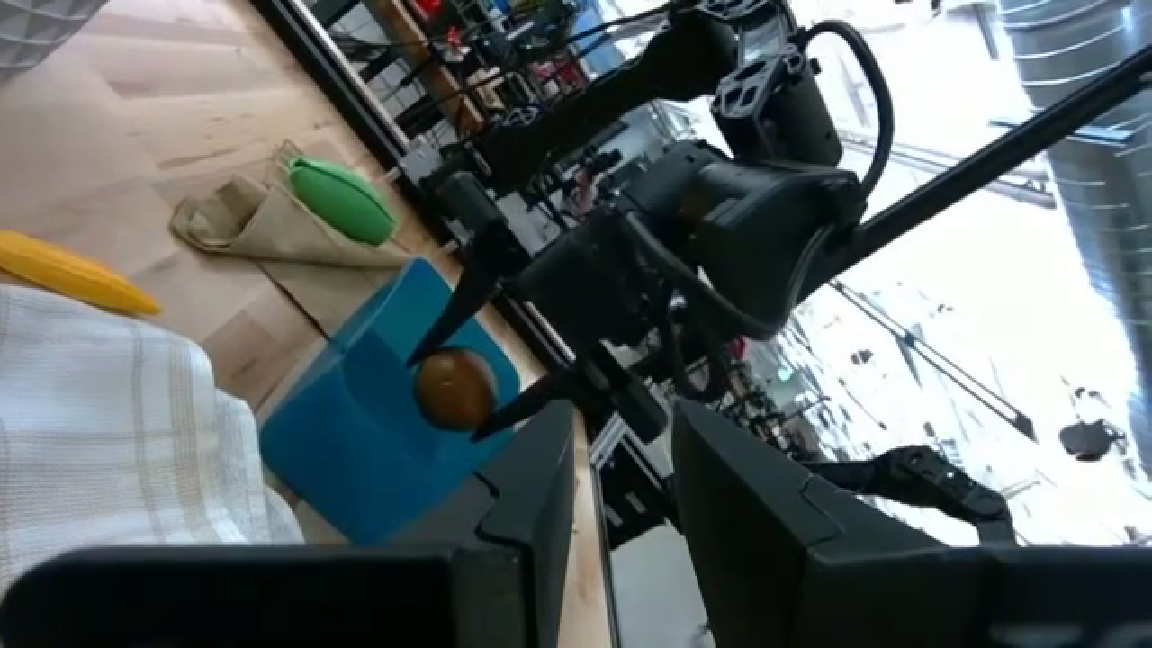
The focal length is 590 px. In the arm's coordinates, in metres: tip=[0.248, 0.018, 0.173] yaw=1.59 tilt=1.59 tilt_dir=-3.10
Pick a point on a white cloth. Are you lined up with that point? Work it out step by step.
White cloth: at (130, 456)
Spot straight below the gripper: below the image
Offset right in the image ≈ -0.051 m
Offset up in the image ≈ 0.080 m
Image right, in the arm's axes = (cos(yaw), sin(yaw)) = (cos(1.59), sin(1.59)) = (-0.019, 1.000)
Image up, in the arm's axes = (-sin(yaw), cos(yaw)) = (-1.000, -0.019)
Move = offset right · image right + offset up · image up = -0.051 · (-0.019, 1.000) + 0.080 · (-1.000, -0.019) = (-0.079, -0.053) m
Goal = tip + move = (0.248, 0.018) + (-0.079, -0.053) = (0.169, -0.035) m
Length of the move = √((-0.079)² + (-0.053)²) = 0.095 m
Lined up (within 0.02 m)? 0.095 ≥ 0.02, so no
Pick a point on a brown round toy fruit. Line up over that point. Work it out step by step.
Brown round toy fruit: at (454, 375)
Spot straight below the gripper: below the image
Offset right in the image ≈ 0.009 m
Offset up in the image ≈ 0.171 m
Image right, in the arm's axes = (cos(yaw), sin(yaw)) = (cos(1.59), sin(1.59)) = (-0.019, 1.000)
Image up, in the arm's axes = (-sin(yaw), cos(yaw)) = (-1.000, -0.019)
Move = offset right · image right + offset up · image up = 0.009 · (-0.019, 1.000) + 0.171 · (-1.000, -0.019) = (-0.171, 0.006) m
Goal = tip + move = (0.248, 0.018) + (-0.171, 0.006) = (0.077, 0.024) m
Length of the move = √((-0.171)² + 0.006²) = 0.171 m
Already lined up (within 0.02 m)? 0.171 ≥ 0.02, so no
